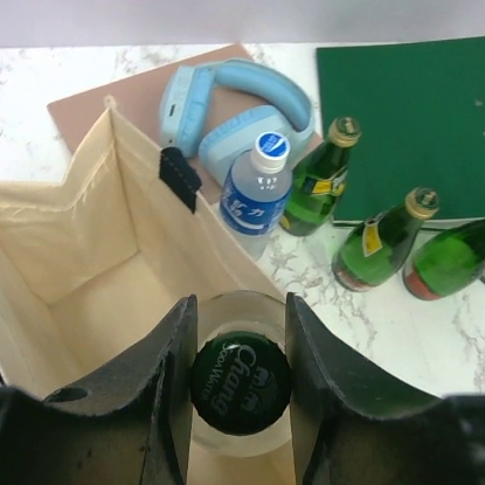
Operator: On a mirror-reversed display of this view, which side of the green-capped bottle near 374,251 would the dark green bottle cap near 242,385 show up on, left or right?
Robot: right
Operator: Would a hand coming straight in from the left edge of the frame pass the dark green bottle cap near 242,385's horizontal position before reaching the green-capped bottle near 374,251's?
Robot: yes
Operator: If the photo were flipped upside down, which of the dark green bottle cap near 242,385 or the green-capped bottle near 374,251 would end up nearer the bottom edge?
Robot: the green-capped bottle
